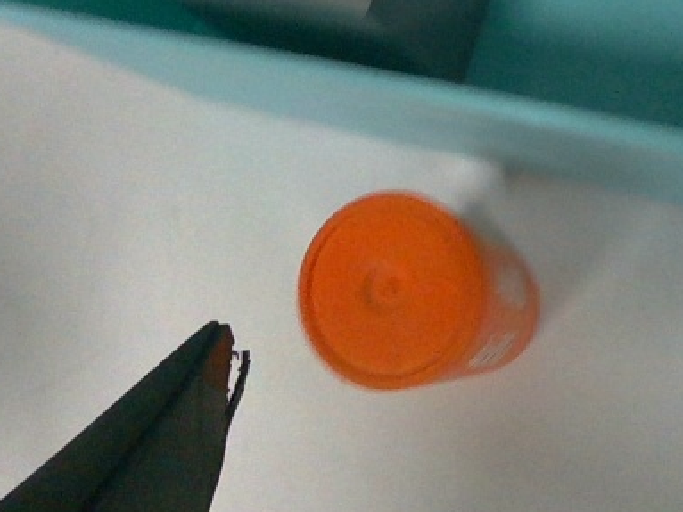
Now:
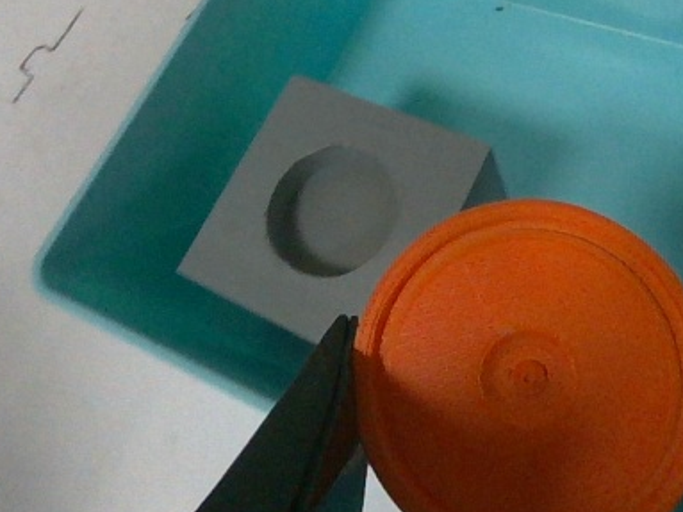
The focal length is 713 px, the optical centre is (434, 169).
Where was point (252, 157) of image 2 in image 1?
out of view
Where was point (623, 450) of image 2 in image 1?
moved
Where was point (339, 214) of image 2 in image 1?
out of view
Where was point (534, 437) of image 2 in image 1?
moved
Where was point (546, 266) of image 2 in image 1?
moved
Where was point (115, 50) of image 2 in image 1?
out of view
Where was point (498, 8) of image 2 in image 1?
out of view
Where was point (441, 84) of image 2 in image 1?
out of view
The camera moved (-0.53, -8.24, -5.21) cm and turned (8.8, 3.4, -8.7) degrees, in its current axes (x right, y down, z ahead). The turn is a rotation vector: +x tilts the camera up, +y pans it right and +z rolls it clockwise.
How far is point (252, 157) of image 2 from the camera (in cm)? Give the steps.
Same point in image 1: out of view, so can't triangulate
Depth: about 27.7 cm
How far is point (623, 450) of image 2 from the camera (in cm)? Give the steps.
Same point in image 1: it moved, so can't triangulate
Depth: about 8.3 cm
